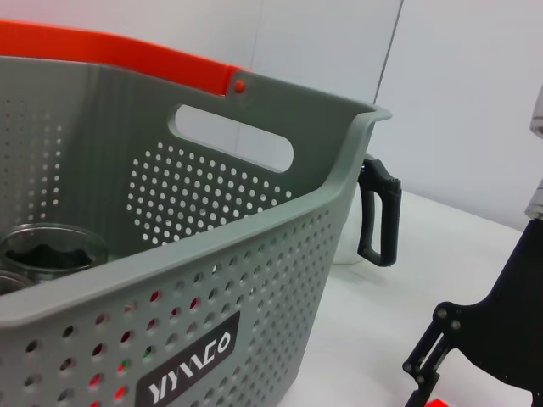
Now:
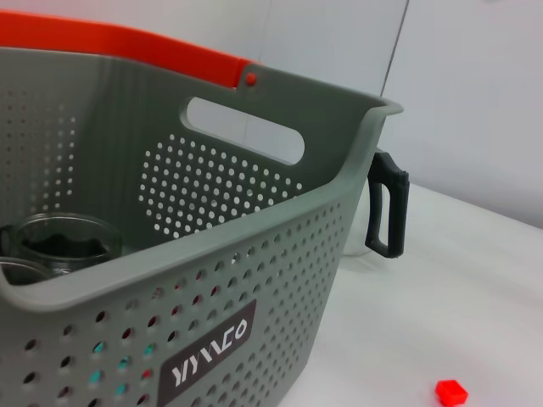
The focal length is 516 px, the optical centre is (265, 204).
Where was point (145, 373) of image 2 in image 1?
[119, 390]
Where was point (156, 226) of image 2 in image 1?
[144, 236]
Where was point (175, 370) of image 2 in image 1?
[152, 386]
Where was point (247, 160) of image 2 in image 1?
[236, 168]
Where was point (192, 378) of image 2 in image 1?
[171, 395]
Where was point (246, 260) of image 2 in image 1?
[228, 270]
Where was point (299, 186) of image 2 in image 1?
[288, 193]
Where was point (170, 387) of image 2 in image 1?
[147, 404]
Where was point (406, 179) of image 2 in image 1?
[398, 186]
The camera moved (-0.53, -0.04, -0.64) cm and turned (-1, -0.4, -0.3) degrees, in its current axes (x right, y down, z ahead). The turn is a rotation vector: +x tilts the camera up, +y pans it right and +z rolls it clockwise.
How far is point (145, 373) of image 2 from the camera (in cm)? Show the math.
In image 1: (119, 390)
Lens distortion: small
Without the rotation = (119, 390) rotated by (1, 0.4, 0.3) degrees = (123, 379)
Shift in x = 123 - 145 = -22 px
Pixels from centre = 123 - 265 = -142 px
Depth = (focal length * move right - pixels from centre * move ahead) / shift = (516 * (-0.53) - (-142) * (-0.64)) / (-22) = (-273.48 - 90.88) / (-22) = -364.36 / (-22) = 16.6 cm
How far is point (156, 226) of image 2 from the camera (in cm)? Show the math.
In image 1: (144, 236)
Lens distortion: small
Without the rotation = (144, 236) rotated by (1, 0.4, 0.3) degrees = (148, 226)
Shift in x = 148 - 156 = -8 px, too small to triangulate
Depth by eye ~ 45.1 cm
